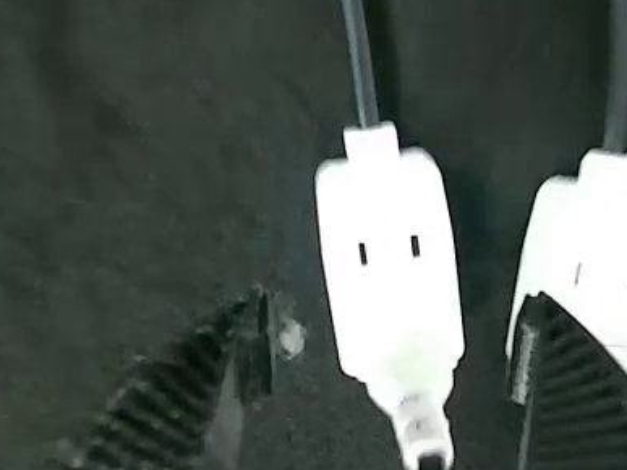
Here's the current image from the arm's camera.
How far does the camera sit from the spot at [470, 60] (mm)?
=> It's 164 millimeters away.
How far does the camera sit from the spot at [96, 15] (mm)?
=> It's 164 millimeters away.
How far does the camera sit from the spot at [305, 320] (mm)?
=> It's 186 millimeters away.
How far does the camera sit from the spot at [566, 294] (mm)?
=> It's 157 millimeters away.
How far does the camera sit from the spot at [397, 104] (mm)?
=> It's 168 millimeters away.
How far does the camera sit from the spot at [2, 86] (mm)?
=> It's 170 millimeters away.
